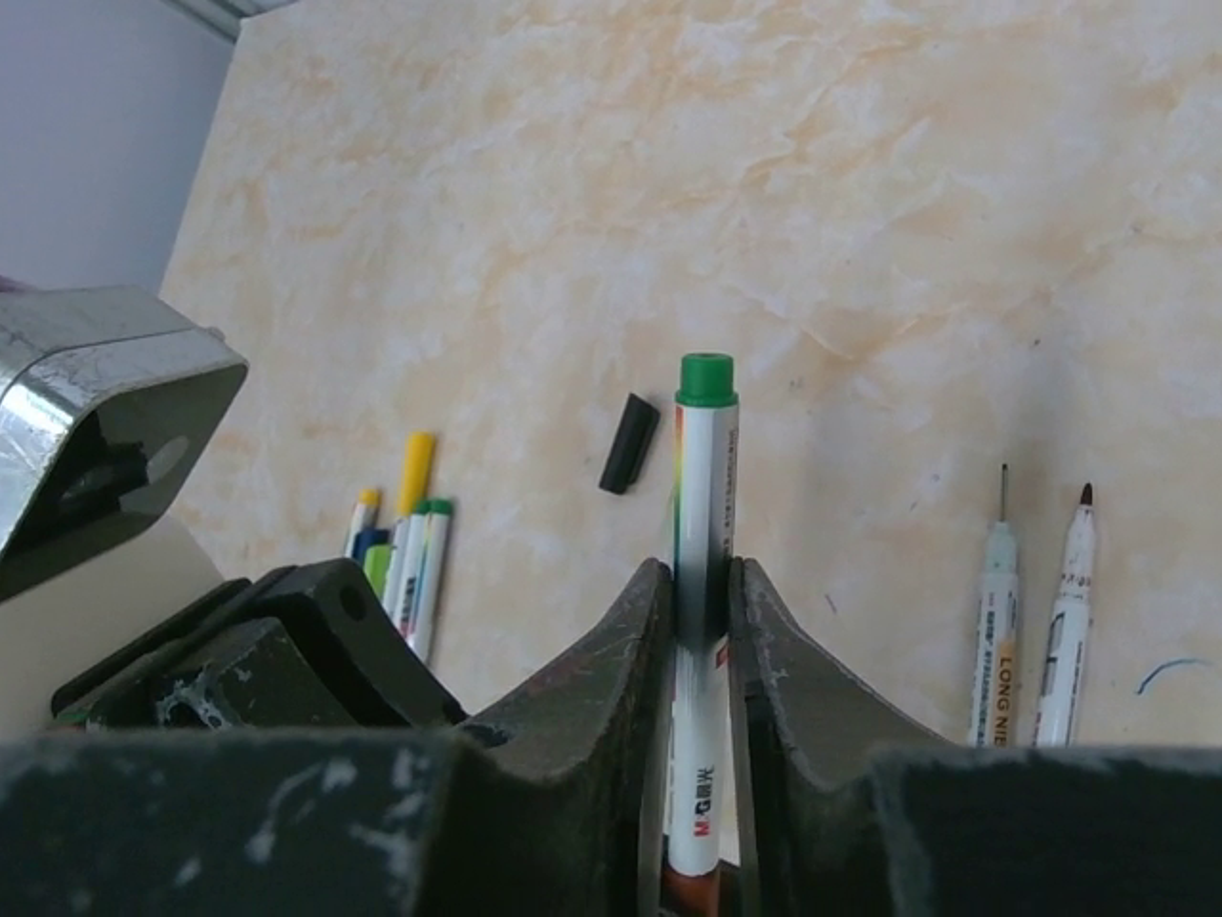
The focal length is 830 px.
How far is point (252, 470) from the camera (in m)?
0.491
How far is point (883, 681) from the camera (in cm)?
27.2
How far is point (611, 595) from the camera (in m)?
0.336
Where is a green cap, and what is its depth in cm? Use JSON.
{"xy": [705, 367], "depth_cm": 13.5}
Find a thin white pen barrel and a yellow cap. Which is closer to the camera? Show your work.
Thin white pen barrel: pixel (705, 425), depth ≈ 13.5 cm
Yellow cap: pixel (419, 447), depth ≈ 40.6 cm
Compare the depths: 13.5 < 40.6
Closer to the camera: thin white pen barrel
